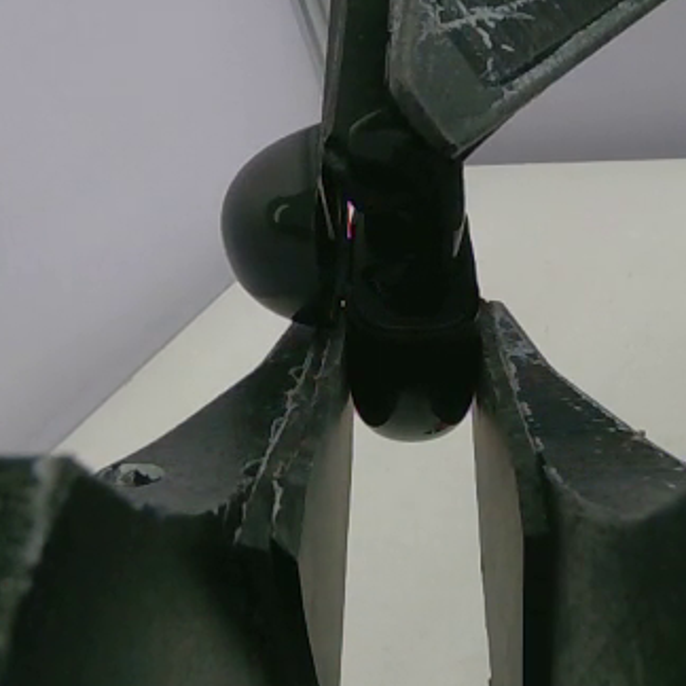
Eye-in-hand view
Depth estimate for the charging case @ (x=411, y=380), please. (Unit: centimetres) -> 12cm
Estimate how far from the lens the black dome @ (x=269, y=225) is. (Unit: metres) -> 0.12m
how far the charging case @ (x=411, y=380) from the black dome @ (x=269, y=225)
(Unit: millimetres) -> 31mm
